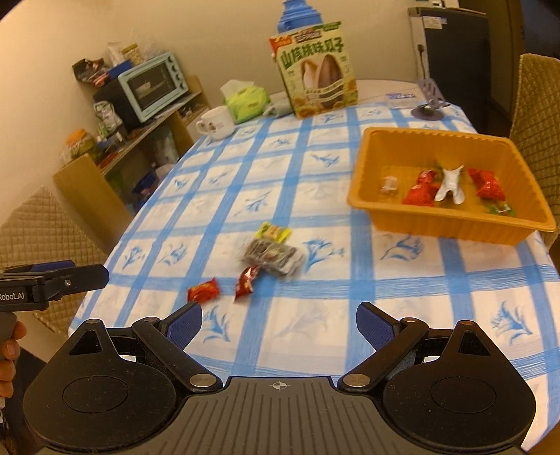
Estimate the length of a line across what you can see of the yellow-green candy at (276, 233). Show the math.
True size ≈ 4.8 cm
Edge pixels: (258, 229), (289, 236)
Size in the image = √((289 - 258)² + (236 - 229)²) = 32 px
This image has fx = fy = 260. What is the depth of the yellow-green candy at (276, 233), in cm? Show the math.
Depth = focal length · true size / size in the image = 260 · 4.8 / 32 = 39.0 cm
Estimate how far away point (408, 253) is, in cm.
29.8
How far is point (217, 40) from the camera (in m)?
1.089
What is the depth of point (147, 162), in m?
1.436
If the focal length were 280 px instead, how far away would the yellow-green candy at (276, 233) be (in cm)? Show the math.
Depth = focal length · true size / size in the image = 280 · 4.8 / 32 = 42.0 cm
